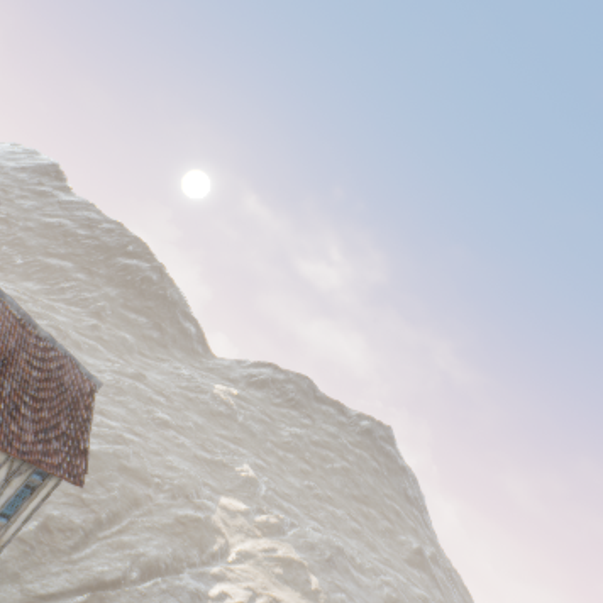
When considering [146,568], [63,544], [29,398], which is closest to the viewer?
[29,398]

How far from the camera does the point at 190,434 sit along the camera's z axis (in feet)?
251

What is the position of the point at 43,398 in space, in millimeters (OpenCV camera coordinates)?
(-7994, 2989, 16999)

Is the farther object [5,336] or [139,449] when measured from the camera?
[139,449]

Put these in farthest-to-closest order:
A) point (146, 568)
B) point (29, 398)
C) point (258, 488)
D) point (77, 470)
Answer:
point (258, 488)
point (146, 568)
point (77, 470)
point (29, 398)

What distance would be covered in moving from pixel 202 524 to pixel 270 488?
906 inches

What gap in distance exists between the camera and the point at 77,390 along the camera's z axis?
19457 mm

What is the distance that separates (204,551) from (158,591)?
32.2 ft

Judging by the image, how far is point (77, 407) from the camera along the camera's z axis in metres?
19.3

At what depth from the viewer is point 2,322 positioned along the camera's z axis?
1510cm

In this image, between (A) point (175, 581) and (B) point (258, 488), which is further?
(B) point (258, 488)

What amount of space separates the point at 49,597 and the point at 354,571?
137ft

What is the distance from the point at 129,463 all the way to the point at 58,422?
40.2 metres

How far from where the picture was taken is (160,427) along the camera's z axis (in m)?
71.2

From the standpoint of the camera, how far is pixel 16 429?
1518 centimetres

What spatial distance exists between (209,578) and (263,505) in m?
24.0

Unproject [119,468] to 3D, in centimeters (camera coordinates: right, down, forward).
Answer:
(-1748, 1593, 5277)

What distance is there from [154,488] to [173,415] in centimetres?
2386

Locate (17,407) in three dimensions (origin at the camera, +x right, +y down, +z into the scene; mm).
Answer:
(-7966, 2949, 15442)

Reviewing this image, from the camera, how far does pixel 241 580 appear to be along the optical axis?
48.2 m

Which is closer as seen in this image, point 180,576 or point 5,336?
point 5,336

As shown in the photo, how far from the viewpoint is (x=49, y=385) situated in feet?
57.2

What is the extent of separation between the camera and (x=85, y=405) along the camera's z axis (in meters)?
20.0
